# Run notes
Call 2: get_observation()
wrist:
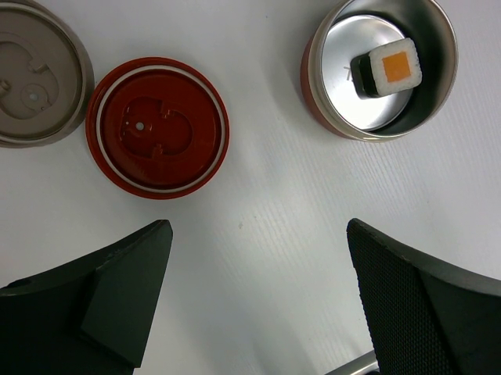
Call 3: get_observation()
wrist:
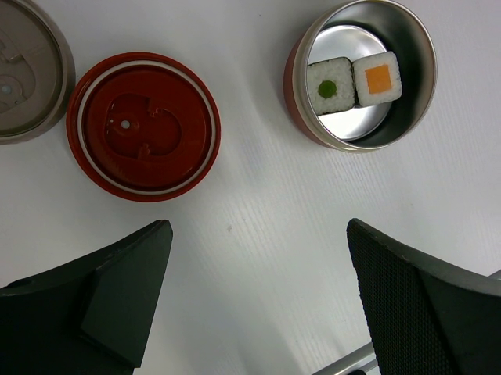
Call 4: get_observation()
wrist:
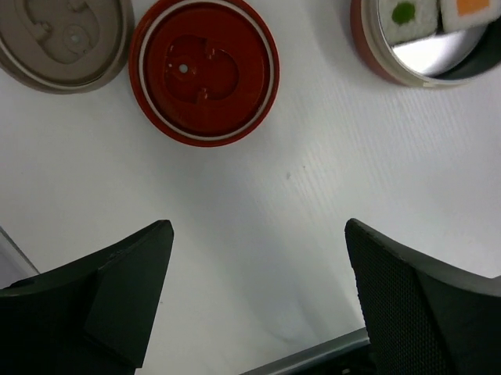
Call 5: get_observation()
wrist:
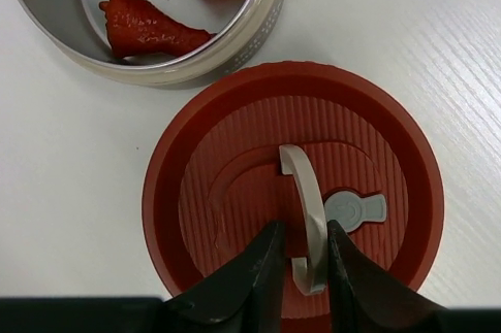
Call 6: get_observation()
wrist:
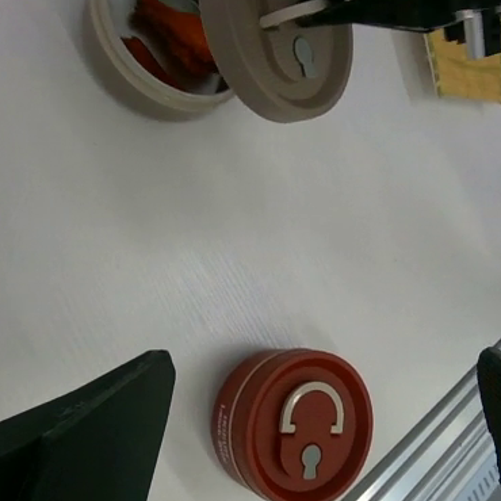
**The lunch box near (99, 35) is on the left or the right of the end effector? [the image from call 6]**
Hmm, left.

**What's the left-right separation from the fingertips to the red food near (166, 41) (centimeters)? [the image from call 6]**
Close to 11.5 centimetres to the left.

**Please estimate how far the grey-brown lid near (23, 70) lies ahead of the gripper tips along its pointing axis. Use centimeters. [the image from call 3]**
Something like 12.8 centimetres.

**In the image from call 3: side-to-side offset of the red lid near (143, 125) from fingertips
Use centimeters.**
Around 9.3 centimetres to the left.

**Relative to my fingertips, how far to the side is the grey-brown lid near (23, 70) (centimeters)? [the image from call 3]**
Something like 17.3 centimetres to the left.

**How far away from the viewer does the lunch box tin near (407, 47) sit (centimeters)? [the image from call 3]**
Approximately 24.8 centimetres.

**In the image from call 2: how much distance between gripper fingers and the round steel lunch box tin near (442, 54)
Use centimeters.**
The gap is 21.4 centimetres.

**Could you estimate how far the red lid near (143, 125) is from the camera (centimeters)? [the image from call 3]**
24.9 centimetres from the camera.

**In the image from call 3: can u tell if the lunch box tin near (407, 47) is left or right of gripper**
That's right.

